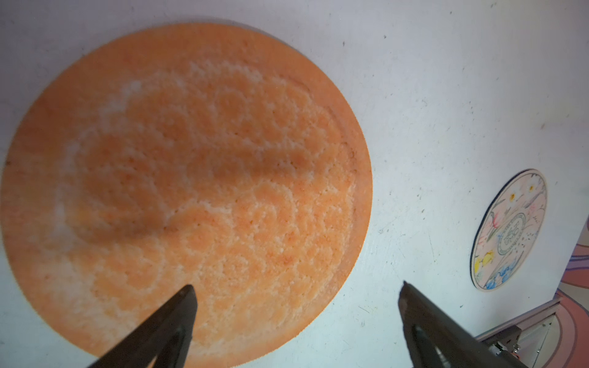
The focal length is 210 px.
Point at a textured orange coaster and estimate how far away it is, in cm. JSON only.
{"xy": [184, 174], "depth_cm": 11.5}
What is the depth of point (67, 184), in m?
0.097
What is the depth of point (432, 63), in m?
0.170
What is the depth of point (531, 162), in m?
0.274
